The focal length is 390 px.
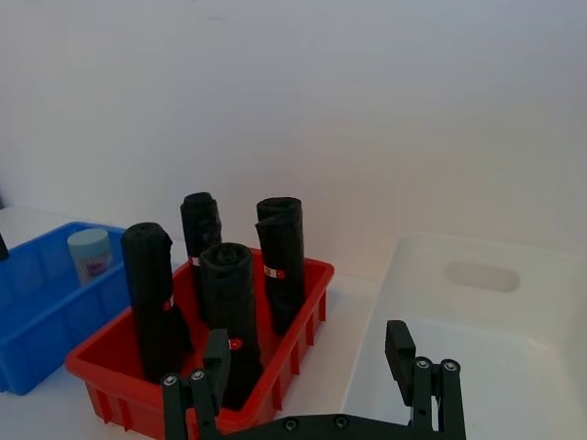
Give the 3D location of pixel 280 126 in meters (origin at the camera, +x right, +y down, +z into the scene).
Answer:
(-0.018, -0.129, 0.530)

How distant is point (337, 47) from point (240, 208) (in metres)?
0.281

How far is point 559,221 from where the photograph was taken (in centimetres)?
43.5

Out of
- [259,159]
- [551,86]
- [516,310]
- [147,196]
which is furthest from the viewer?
[147,196]

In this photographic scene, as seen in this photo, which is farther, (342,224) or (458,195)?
(342,224)

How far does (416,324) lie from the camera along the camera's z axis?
0.458 m

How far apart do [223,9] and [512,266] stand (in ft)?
1.549

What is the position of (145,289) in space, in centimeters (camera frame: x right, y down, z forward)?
(-13.2, 6.2, 34.6)

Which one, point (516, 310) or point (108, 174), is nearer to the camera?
point (516, 310)

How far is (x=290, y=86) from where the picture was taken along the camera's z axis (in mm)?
503

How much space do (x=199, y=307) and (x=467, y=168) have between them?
0.365 meters

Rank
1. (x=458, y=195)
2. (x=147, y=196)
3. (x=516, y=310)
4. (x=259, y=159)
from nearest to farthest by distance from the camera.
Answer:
(x=516, y=310) < (x=458, y=195) < (x=259, y=159) < (x=147, y=196)

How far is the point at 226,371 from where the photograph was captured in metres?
0.153

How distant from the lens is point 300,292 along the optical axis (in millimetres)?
429

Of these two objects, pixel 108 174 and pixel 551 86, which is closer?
pixel 551 86

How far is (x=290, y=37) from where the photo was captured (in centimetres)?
47.9

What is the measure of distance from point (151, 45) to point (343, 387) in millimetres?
528

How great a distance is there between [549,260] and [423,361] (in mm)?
334

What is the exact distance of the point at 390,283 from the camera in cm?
39.9

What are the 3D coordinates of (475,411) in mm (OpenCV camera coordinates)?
(168, 177, 351)

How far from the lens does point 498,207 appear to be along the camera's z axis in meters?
0.456

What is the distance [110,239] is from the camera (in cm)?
55.8

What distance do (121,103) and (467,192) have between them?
0.541m
